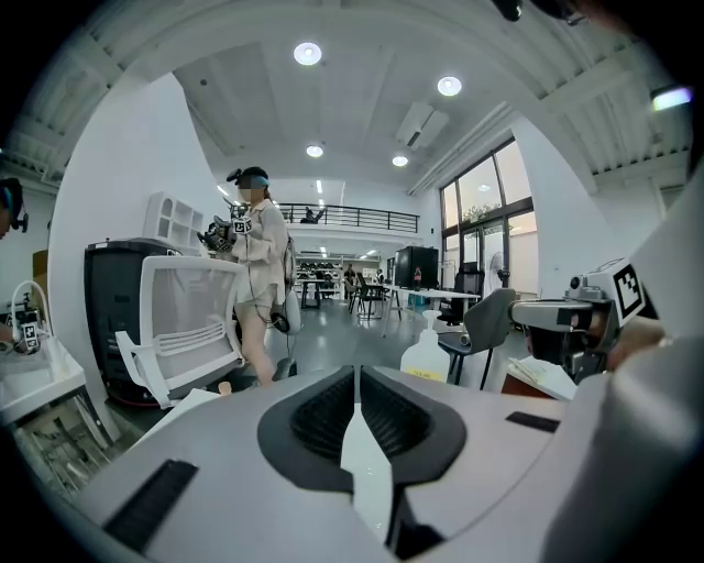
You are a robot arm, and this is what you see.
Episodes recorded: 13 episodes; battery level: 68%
Q: Checking: how far is the bottle at pixel (428, 355) from my camera right now? Reply in plain English.
A: The z-distance from the camera to the bottle at pixel (428, 355) is 0.30m.
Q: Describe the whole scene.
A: A fisheye view looks past a grey gripper into a large white room with round ceiling lights, tall windows and a railed upper level. A person wearing headgear and a light top stands near a white mesh-backed chair, and there are tables, more chairs and other people further back. A white bottle with a yellow label is just beyond the gripper, and a device with a black-and-white square marker is on the right.
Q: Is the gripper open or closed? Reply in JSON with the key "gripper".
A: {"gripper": "closed"}
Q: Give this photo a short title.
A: Gripper's view of a bright workshop
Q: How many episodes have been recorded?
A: 13 episodes have been recorded.
